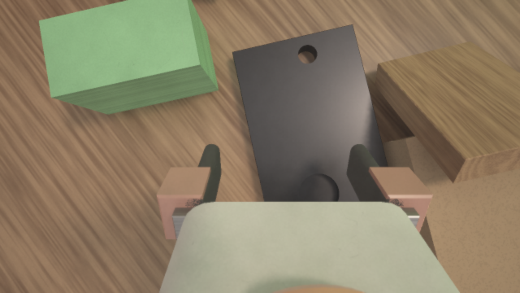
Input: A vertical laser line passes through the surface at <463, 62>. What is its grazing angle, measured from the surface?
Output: approx. 49°
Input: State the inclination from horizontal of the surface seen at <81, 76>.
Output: approx. 0°
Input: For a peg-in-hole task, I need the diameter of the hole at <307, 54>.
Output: approx. 0.014 metres
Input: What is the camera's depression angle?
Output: approx. 86°
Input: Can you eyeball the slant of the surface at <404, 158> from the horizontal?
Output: approx. 90°
